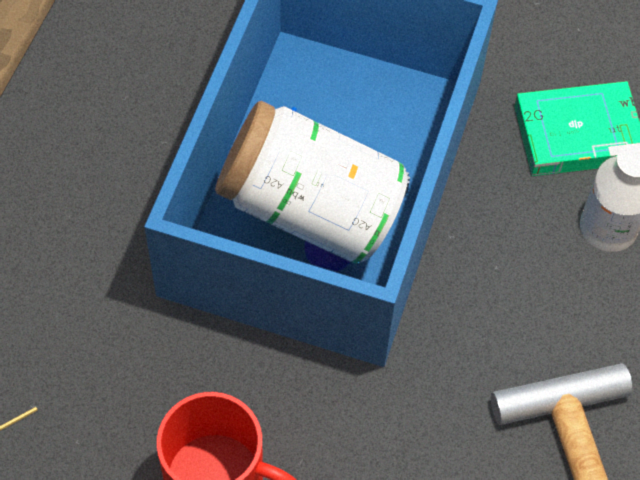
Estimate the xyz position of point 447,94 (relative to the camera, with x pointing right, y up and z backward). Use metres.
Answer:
(0.115, 0.132, -1.324)

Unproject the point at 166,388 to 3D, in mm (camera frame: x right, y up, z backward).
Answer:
(-124, -120, -1184)

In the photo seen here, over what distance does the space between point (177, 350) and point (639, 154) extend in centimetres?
40.7

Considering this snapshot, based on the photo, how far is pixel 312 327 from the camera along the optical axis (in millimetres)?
1176

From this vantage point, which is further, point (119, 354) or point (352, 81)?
point (352, 81)

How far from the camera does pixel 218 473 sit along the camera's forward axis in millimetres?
1147

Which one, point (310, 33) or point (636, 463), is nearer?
point (636, 463)

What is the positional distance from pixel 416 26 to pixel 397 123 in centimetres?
8.9

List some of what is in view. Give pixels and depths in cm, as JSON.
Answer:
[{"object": "hammer", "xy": [567, 411], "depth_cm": 115.6}]

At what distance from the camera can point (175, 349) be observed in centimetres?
120.1

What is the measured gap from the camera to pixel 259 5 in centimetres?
123.3

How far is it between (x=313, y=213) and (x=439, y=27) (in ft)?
0.82

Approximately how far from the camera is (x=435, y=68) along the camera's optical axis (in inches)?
52.10

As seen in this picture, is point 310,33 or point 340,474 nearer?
point 340,474

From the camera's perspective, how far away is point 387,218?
44.04 inches

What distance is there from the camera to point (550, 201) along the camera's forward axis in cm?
127.6

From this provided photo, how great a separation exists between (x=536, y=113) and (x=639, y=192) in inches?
5.90

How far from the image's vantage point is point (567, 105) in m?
1.30
